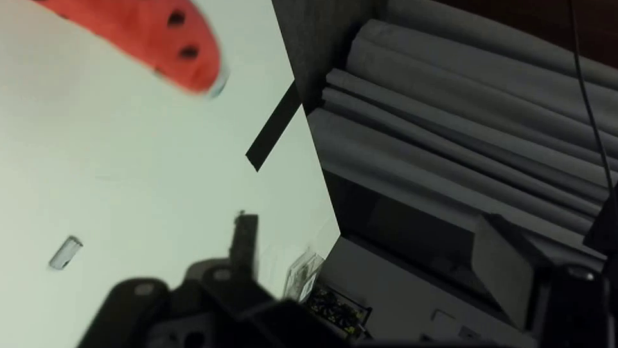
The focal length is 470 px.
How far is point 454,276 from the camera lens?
3.842 m

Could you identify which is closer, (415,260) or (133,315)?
(133,315)

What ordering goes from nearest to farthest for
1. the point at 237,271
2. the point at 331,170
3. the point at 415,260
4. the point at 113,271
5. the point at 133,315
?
the point at 133,315 < the point at 237,271 < the point at 113,271 < the point at 331,170 < the point at 415,260

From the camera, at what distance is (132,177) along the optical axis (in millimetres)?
399

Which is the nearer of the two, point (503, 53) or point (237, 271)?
point (237, 271)

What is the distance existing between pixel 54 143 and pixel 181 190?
17.7cm

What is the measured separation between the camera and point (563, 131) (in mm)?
2614

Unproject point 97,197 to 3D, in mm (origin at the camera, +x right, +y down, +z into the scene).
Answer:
(-171, 19, 371)

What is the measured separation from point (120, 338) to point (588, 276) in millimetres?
112

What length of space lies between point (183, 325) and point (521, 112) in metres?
2.800

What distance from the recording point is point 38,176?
31.1cm

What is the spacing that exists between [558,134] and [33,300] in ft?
9.129

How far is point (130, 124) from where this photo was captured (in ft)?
1.208

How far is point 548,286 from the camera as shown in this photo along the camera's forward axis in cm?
12.3

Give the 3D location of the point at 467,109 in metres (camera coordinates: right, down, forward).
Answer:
(0.897, -0.366, 2.754)

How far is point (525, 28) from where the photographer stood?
126.30 inches

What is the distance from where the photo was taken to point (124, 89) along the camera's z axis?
1.140ft

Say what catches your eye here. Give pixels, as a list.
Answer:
- plush (120, 3)
